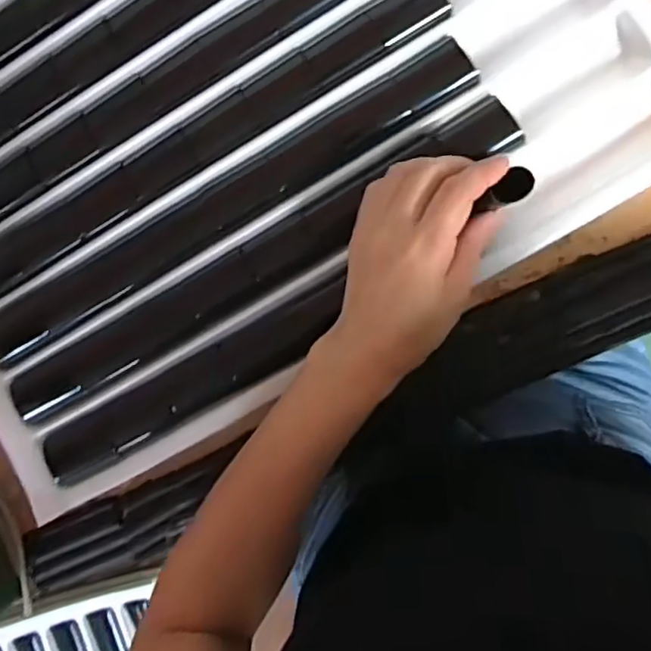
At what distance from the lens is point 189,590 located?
0.372m

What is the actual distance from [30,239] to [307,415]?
225 mm

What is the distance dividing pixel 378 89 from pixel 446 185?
104 mm

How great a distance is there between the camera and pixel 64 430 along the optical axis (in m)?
0.432

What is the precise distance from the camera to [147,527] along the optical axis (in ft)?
1.484

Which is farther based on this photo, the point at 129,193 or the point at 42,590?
the point at 42,590

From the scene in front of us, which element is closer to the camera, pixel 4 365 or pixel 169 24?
pixel 169 24

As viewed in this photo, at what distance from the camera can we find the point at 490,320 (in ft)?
1.347

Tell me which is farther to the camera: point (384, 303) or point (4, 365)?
point (4, 365)

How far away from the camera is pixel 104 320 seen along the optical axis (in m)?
0.416

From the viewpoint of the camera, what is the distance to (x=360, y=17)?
1.189 ft

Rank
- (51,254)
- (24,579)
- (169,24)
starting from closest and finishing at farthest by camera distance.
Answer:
(169,24), (51,254), (24,579)

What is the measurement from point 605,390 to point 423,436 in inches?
8.67

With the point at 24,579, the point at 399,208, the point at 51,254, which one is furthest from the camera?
the point at 24,579

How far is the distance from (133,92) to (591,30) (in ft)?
0.974

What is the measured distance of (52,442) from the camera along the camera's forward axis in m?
0.432

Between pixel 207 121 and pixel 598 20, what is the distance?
25.6 centimetres

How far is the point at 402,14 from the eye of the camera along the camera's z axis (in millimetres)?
356

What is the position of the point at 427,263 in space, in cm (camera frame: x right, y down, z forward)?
(5.2, -3.4, 31.1)

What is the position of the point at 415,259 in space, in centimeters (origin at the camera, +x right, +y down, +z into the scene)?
(4.6, -3.6, 30.8)

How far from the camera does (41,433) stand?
1.416 ft

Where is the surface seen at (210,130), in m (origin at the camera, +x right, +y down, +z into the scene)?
(-0.075, -0.128, 0.377)

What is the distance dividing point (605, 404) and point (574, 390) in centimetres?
2.4
